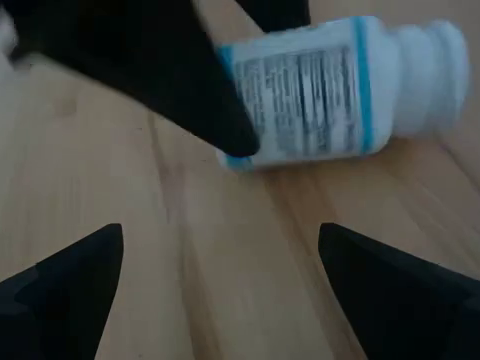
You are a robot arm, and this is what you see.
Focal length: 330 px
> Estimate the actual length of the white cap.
3.9 cm
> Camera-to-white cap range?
11.3 cm
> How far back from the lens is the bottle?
11.3 cm
